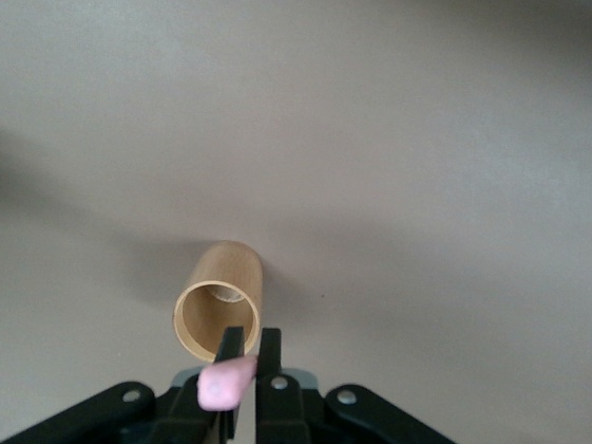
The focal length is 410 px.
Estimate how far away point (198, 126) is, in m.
0.459
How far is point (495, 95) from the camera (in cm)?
45.7
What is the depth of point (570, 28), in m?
0.442
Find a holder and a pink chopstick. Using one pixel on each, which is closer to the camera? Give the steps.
Holder: pixel (217, 313), depth ≈ 45.9 cm
Pink chopstick: pixel (226, 383), depth ≈ 11.5 cm
Depths: 11.5 < 45.9
Closer to the camera: pink chopstick
